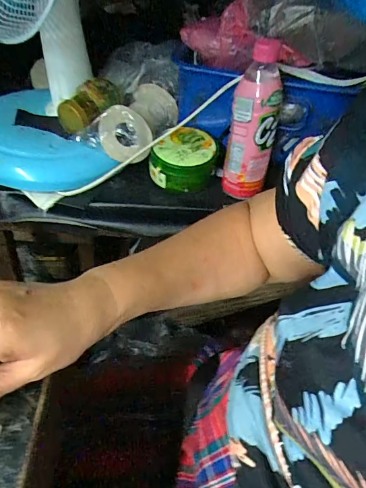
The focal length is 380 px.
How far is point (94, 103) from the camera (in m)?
0.548
